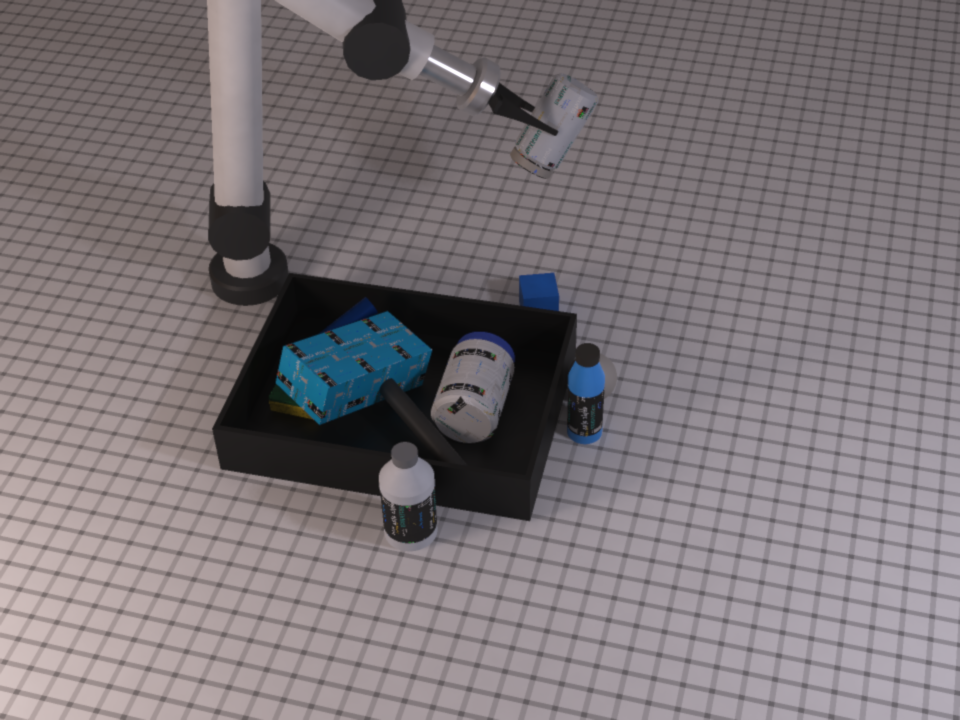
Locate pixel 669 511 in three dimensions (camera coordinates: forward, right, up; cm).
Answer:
(184.5, 23.2, -18.5)

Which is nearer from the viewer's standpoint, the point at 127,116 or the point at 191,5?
the point at 127,116

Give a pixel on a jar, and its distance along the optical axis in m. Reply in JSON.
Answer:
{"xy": [559, 115], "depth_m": 1.997}

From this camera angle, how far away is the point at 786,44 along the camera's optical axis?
2586 mm

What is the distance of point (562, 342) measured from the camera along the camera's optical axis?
2027 mm

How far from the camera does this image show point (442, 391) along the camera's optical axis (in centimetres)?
189.4

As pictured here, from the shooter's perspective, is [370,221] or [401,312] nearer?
[401,312]

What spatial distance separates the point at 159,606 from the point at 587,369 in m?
0.582

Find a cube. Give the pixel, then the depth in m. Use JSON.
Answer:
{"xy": [539, 291], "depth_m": 2.067}

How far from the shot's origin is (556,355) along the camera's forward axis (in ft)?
6.700

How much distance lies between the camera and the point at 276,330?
2.025m

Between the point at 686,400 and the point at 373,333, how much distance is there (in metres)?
0.419

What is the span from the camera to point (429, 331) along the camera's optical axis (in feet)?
6.796

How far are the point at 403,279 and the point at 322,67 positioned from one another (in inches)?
22.59

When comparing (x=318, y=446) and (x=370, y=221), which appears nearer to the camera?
(x=318, y=446)

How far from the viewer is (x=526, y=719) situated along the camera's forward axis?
5.376ft

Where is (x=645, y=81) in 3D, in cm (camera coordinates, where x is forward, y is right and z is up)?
(251.4, 27.6, 46.4)

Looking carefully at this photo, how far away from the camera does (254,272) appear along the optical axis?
6.951 ft

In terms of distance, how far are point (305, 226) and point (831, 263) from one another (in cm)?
77.3
